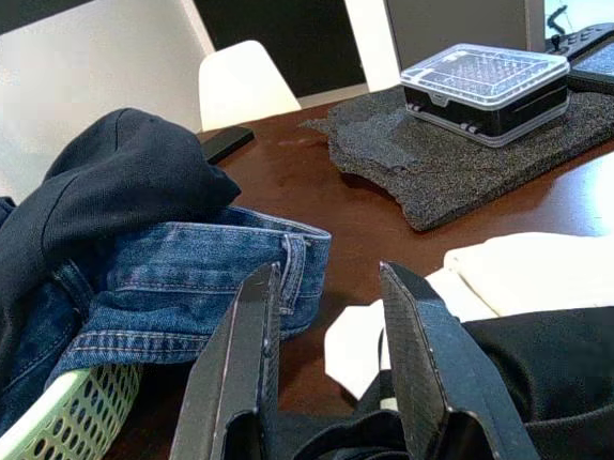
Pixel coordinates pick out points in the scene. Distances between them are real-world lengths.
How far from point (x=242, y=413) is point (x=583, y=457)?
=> 13.8 cm
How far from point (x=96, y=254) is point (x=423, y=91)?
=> 36.3 cm
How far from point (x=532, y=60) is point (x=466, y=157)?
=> 10.8 cm
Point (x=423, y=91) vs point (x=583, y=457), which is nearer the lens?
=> point (x=583, y=457)
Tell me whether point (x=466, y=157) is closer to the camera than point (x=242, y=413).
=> no
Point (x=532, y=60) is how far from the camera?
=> 40.5 cm
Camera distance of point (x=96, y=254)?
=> 24.9 cm
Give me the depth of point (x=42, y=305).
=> 23.8 cm
